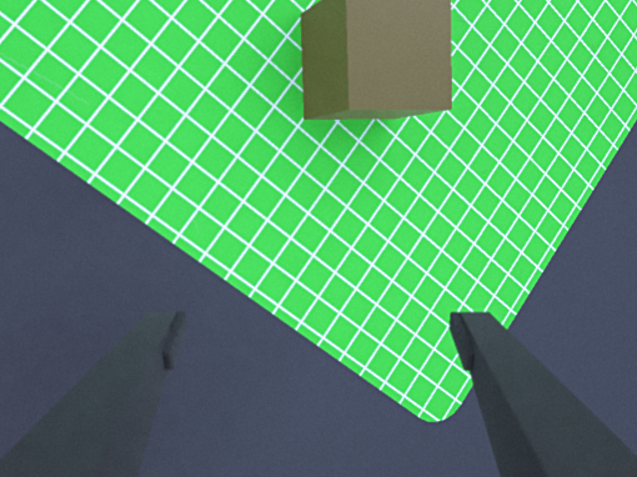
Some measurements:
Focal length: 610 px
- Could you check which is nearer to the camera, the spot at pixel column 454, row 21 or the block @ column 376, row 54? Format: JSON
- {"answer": "block @ column 376, row 54"}
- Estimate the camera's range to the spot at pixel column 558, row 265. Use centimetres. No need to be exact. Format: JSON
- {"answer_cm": 24}
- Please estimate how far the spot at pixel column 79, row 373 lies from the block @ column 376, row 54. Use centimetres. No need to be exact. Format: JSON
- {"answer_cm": 12}
